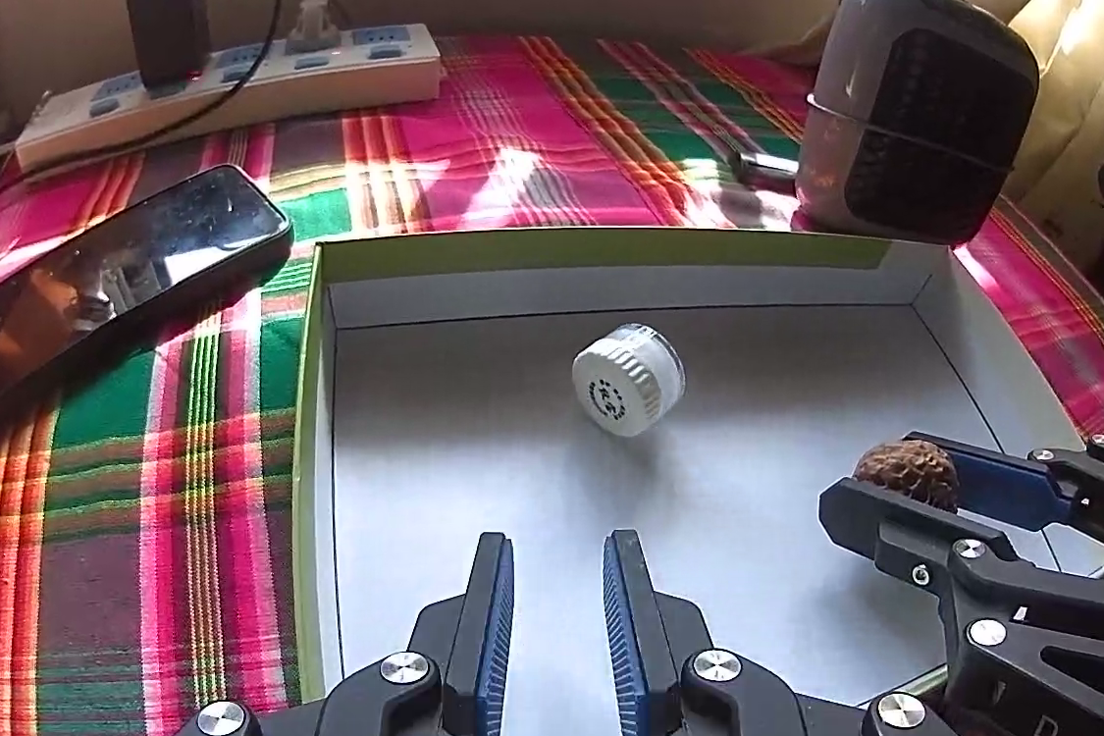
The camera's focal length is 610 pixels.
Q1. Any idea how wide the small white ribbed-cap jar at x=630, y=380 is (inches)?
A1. roughly 1.2in

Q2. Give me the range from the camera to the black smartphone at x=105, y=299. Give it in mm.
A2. Approximately 168mm.

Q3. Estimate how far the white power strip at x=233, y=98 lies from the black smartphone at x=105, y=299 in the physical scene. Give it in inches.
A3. The distance is about 6.0in.

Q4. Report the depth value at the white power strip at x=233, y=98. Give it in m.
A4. I'd say 0.257m.

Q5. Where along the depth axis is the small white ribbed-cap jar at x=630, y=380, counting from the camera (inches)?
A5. 6.0in, roughly.

